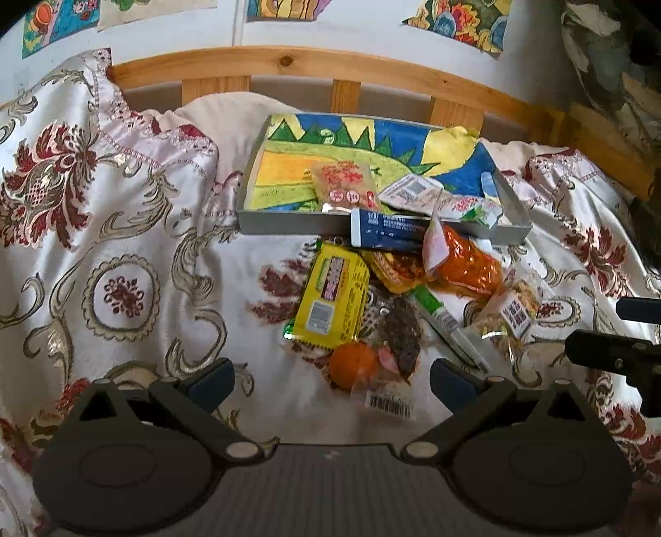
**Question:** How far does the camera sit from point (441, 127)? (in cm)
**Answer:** around 45.1cm

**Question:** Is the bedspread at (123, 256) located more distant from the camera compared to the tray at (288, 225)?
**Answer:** no

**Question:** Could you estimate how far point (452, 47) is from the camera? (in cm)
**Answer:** around 44.0cm

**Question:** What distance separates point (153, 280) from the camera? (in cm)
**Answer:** around 21.5cm

